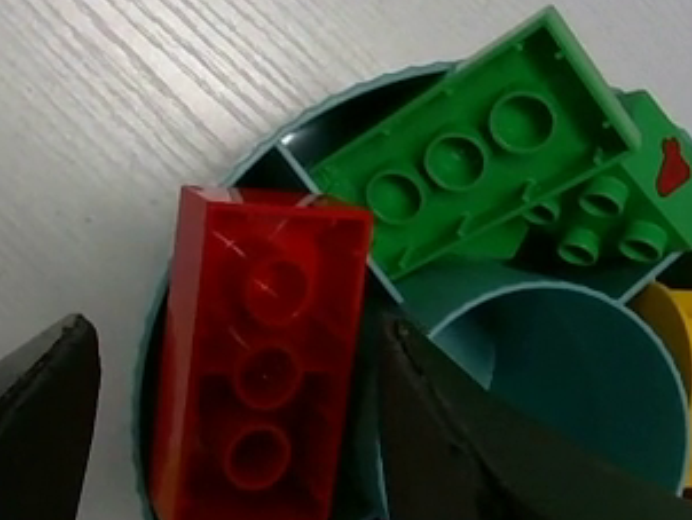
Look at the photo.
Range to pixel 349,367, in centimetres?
16.9 centimetres
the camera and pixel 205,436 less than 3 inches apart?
no
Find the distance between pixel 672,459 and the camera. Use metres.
0.177 metres
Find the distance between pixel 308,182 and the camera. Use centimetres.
17.9 centimetres
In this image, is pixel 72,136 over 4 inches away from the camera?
yes
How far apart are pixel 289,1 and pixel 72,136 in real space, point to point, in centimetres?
7.7 centimetres
